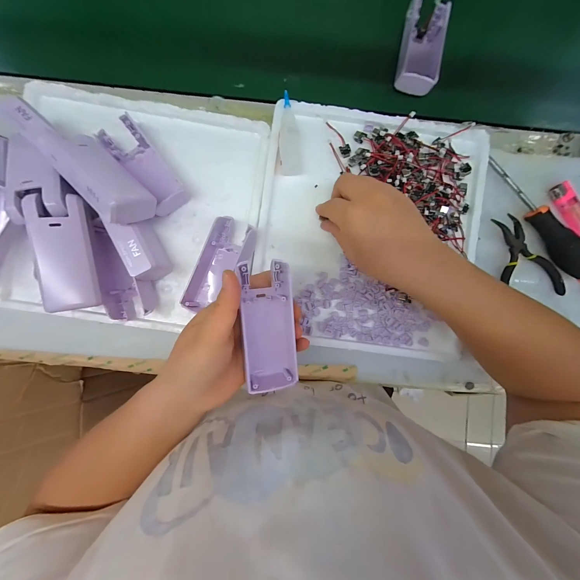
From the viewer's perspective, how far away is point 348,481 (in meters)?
0.165

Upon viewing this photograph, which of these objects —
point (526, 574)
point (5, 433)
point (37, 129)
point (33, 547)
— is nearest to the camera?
point (526, 574)

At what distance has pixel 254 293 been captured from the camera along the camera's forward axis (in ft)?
0.716

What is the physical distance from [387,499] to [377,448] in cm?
3.0

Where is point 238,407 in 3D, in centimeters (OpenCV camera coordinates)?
(-4.9, 11.4, 23.6)

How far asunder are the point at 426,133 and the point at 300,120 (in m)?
0.148

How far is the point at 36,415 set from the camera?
362 mm

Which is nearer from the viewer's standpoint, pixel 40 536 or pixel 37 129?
pixel 40 536

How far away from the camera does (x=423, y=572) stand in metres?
0.134

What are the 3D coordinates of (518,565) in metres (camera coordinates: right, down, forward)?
(0.132, 0.159, 0.141)

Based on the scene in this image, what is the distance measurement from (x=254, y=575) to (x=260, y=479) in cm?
4.4

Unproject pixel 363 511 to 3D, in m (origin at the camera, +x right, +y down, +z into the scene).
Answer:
(0.047, 0.140, 0.155)

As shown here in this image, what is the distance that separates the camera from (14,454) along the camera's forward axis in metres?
0.336

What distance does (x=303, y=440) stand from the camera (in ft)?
0.613

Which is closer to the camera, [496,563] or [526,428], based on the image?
[496,563]

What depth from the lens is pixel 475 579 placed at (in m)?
0.135

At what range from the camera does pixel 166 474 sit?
182 mm

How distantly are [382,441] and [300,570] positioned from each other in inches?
3.68

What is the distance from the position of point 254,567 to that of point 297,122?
0.378 meters

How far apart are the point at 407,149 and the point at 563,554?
342 millimetres

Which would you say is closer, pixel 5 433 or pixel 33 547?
pixel 33 547

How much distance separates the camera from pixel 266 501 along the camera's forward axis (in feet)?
0.533

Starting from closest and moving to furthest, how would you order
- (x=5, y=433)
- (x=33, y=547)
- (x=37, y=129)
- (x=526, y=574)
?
1. (x=526, y=574)
2. (x=33, y=547)
3. (x=37, y=129)
4. (x=5, y=433)
